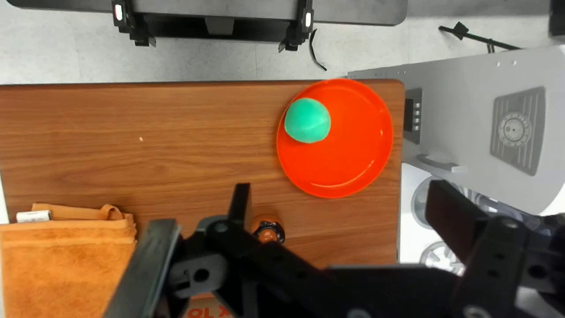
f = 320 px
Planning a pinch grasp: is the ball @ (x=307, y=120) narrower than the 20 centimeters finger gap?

Yes.

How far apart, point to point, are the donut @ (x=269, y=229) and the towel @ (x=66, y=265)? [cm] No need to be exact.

29 centimeters.

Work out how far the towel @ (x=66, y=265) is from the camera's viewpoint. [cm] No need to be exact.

46 centimeters.

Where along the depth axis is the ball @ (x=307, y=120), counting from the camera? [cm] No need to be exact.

44 centimeters.

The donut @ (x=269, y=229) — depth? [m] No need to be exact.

0.51 meters.

